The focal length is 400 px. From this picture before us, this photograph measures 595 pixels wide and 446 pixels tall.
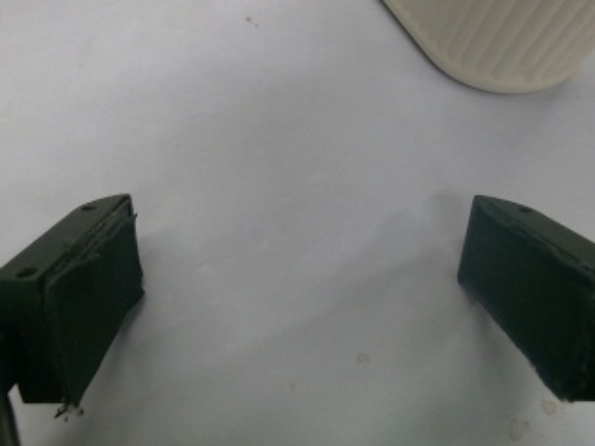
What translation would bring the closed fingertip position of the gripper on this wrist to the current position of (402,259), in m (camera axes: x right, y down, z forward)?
(0.026, 0.004, 0.002)

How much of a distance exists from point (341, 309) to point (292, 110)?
0.066 meters

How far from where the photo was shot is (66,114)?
4.89 inches

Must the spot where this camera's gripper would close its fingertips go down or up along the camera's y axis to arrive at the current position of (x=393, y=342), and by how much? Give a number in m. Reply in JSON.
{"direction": "down", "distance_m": 0.025}

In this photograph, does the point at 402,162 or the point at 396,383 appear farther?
the point at 402,162

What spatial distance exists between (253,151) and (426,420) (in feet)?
0.287

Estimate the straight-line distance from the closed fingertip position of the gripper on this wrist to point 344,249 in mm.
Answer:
10

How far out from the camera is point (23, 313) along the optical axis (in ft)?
0.192

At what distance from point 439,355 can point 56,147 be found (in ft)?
0.411

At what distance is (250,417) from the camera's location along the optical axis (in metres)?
0.095

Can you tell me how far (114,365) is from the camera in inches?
3.48

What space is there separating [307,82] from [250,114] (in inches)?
0.94

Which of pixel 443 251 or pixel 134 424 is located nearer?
pixel 134 424

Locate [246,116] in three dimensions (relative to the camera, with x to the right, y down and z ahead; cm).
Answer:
(-1.7, -3.5, 13.0)

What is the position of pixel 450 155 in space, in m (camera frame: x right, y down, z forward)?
(0.049, -0.022, 0.132)

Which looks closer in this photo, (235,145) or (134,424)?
(134,424)

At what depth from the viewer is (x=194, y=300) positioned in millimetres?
105

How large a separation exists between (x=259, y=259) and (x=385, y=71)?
0.083 m

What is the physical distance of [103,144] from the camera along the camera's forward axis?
12.1cm

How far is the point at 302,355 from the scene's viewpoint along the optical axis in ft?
0.335

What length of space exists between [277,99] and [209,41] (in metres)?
0.035

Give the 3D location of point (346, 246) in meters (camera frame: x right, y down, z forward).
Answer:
(0.014, 0.007, 0.115)

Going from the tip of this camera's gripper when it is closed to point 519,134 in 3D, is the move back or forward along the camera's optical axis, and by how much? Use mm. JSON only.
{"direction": "forward", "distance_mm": 25}

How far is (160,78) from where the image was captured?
0.437 feet

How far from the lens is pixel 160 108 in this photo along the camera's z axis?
0.128 meters
